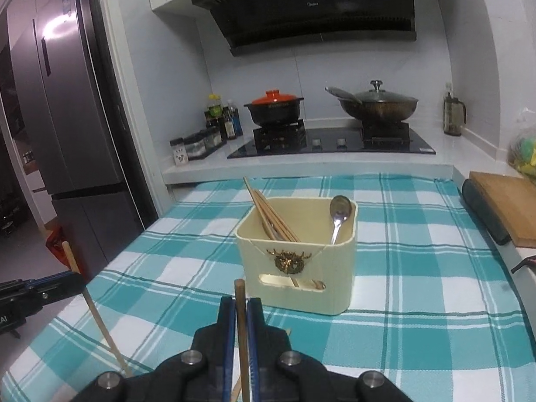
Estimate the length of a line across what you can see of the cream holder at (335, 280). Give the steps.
Actual size ≈ 15.1 cm
Edge pixels: (240, 252), (354, 257)
Size in the image = √((354 - 240)² + (257 - 252)²) = 114 px
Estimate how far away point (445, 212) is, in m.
0.49
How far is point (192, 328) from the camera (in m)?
0.39
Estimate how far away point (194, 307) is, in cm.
43.1
